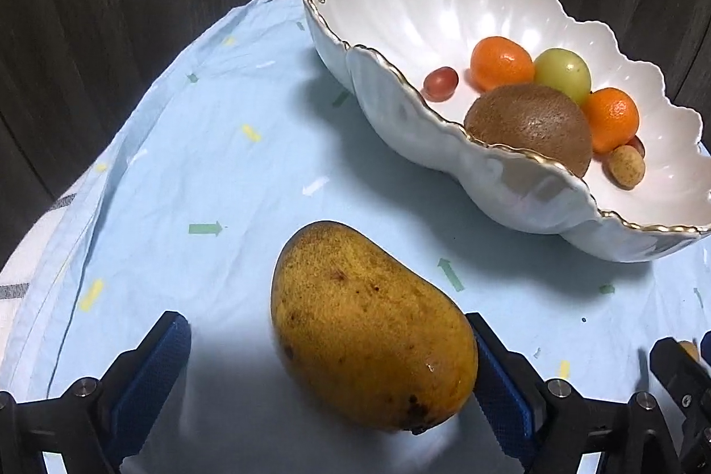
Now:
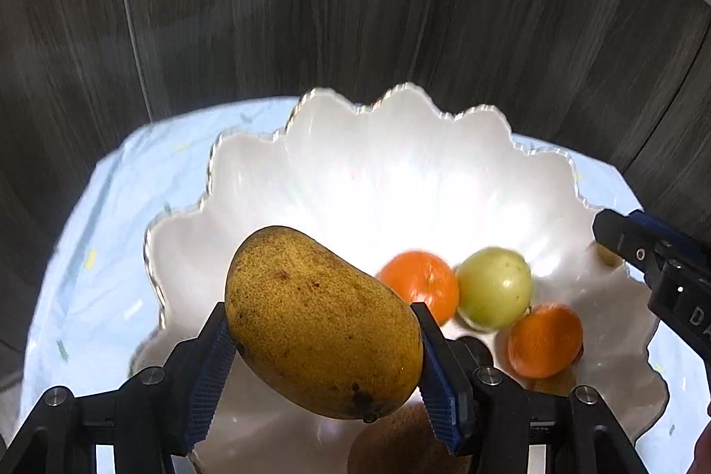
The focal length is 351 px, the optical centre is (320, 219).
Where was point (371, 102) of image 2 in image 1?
hidden
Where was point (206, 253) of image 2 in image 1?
[345, 3]
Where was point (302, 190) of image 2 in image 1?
[410, 8]
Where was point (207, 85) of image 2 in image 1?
out of view
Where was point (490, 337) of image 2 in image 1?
hidden
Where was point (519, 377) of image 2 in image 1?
[595, 153]
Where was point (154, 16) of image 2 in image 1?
out of view
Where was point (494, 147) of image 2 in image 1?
[551, 12]
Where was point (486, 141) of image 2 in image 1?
[545, 9]
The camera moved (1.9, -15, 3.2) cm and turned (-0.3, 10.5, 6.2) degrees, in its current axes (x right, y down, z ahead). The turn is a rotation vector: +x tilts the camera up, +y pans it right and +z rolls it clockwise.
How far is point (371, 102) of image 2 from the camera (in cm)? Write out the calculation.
In image 1: hidden, so can't triangulate
Depth by eye ≈ 56.5 cm
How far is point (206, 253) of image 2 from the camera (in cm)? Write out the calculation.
In image 1: (345, 3)
Lens distortion: too large to triangulate
Depth by eye ≈ 15.5 cm
